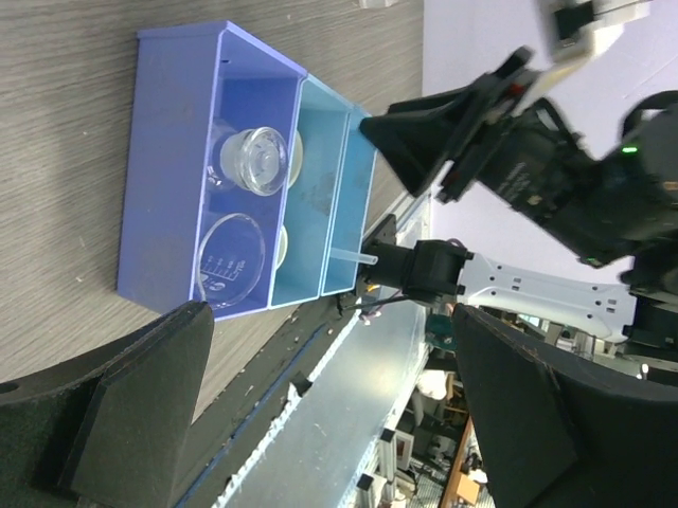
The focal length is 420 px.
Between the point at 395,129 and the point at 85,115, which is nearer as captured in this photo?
the point at 85,115

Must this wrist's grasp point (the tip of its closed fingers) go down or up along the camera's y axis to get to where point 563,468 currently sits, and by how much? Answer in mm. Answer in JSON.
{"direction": "down", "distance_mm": 22}

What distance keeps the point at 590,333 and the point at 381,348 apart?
0.390m

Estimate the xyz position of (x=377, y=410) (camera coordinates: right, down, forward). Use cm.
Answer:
(7.6, 31.3, 84.5)

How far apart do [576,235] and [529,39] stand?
1.627 feet

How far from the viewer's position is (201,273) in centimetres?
28.5

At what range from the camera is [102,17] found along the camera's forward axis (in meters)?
0.228

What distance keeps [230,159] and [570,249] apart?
0.230m

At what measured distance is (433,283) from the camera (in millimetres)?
545

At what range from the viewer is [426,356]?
117.4 cm

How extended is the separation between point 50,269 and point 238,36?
0.166 metres

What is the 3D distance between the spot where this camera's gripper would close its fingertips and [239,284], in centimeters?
13.7

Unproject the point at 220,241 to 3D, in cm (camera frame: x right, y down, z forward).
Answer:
(-8.3, -1.0, 29.0)

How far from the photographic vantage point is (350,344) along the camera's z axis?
644mm

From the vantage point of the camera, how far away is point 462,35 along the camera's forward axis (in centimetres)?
66.5

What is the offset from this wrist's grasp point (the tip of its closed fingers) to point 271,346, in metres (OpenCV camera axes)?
(-0.070, 0.079, 0.300)

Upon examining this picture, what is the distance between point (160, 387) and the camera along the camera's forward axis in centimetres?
10.4

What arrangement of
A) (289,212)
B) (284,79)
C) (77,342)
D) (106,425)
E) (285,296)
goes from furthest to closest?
(289,212) > (285,296) > (284,79) > (77,342) > (106,425)

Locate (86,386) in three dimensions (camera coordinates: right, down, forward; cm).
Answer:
(-4.5, 2.3, 7.3)

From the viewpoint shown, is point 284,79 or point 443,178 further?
point 443,178

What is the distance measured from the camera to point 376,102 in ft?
1.837

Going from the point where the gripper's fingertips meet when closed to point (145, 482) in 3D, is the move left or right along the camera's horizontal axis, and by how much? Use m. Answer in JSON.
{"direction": "left", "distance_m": 0.042}

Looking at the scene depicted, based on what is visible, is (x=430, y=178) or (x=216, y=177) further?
(x=430, y=178)

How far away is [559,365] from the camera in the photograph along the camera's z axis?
8.5cm

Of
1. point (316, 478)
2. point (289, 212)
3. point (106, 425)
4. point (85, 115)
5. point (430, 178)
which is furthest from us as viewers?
point (316, 478)

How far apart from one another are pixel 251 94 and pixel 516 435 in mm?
275

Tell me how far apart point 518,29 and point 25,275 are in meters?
0.698
